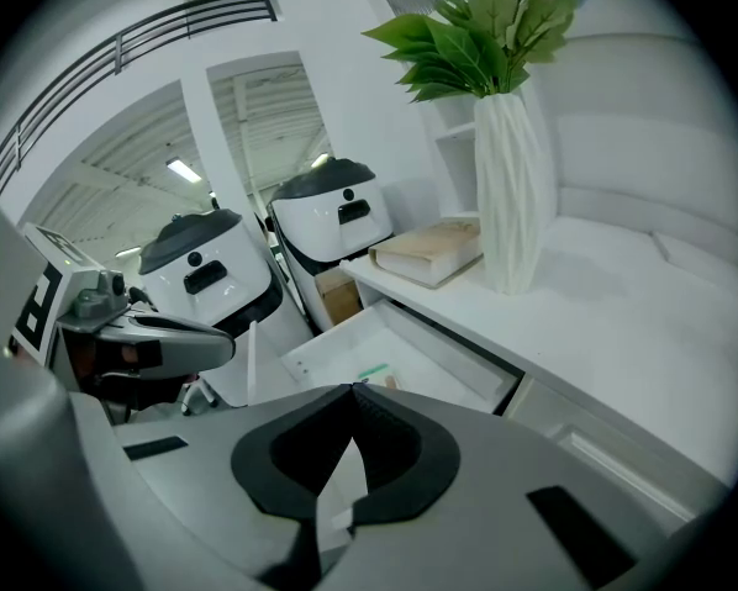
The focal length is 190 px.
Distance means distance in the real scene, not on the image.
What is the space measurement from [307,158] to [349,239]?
414.1cm

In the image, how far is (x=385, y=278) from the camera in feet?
1.055

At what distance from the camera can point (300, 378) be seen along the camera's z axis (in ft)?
1.356

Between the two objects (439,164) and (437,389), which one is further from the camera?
(439,164)

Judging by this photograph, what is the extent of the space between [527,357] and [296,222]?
0.838m

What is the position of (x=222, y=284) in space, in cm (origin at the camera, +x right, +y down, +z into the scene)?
(-55.9, -4.0, 59.9)

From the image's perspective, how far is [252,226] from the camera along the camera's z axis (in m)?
1.144

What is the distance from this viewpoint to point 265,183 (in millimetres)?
3322

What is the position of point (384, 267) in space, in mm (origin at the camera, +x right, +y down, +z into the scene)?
(29, -52, 342)

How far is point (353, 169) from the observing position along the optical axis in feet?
2.383

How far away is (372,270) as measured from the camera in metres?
0.366

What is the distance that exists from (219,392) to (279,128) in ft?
11.648

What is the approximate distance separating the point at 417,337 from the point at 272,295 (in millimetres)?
647

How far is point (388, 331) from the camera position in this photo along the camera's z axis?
0.489 meters

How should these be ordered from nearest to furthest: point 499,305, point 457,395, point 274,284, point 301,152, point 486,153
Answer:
point 486,153
point 499,305
point 457,395
point 274,284
point 301,152

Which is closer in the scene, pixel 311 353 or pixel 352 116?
pixel 311 353

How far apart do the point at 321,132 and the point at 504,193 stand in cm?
430.6

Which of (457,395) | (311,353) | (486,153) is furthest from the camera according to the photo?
(311,353)

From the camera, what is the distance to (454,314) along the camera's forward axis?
0.654 feet

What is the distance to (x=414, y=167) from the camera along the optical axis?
0.775 meters

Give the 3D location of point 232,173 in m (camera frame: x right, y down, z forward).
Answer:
(-0.931, -0.844, 0.957)

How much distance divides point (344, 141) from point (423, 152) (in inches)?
27.60

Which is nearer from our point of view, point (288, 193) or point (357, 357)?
point (357, 357)
